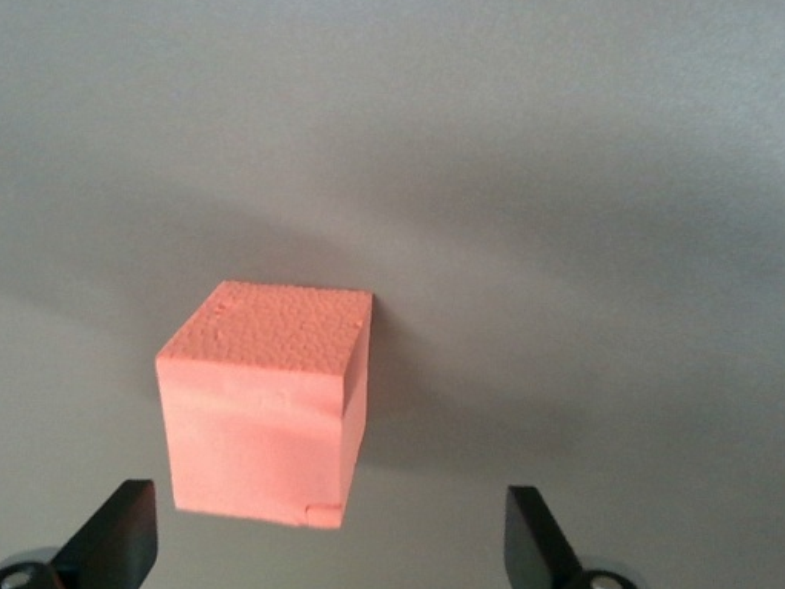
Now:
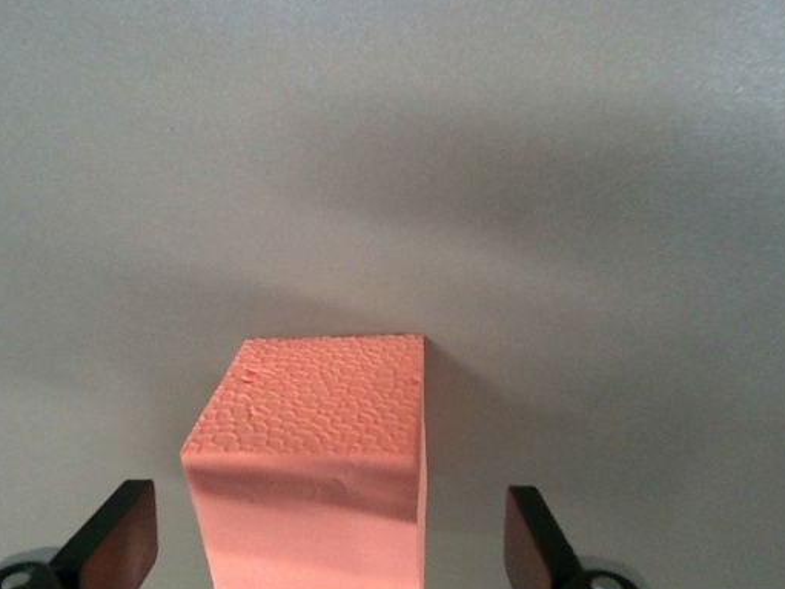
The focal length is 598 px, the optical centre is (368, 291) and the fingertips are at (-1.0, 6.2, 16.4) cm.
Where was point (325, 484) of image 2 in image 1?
[269, 396]
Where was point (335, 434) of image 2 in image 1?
[283, 356]
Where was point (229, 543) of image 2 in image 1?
[188, 439]
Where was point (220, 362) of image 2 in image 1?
[198, 296]
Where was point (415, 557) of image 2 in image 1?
[338, 467]
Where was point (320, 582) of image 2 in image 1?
[259, 480]
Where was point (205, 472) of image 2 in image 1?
[173, 376]
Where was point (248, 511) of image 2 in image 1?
[205, 413]
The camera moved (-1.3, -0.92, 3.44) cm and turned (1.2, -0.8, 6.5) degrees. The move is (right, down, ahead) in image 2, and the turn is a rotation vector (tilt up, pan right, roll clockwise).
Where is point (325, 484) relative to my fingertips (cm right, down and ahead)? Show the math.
Same point in image 1: (269, 396)
Lens distortion: small
Without the rotation = (269, 396) rotated by (-1.2, 0.8, -6.5) degrees = (290, 419)
Disparity in y = 419 − 484 = -65 px
Pixels from centre = 419 − 291 = 128 px
Depth = (focal length × move down − pixels from centre × move ahead) ÷ disparity = (598 × (-0.92) − 128 × 3.44) ÷ (-65) = (-550.16 − 440.32) ÷ (-65) = -990.48 ÷ (-65) = 15.2 cm
Right of the camera = (x − centre x) × depth ÷ focal length = (325 − 368) × 15.2 ÷ 598 = -1.1 cm
Down from the camera = (y − centre y) × depth ÷ focal length = (484 − 291) × 15.2 ÷ 598 = 4.9 cm
From the fingertips = (right, down, depth) − fingertips = (-1.1, 4.9, 15.2) − (-1.0, 6.2, 16.4) = (-0.1, -1.3, -1.2) cm
Between the fingers? maybe
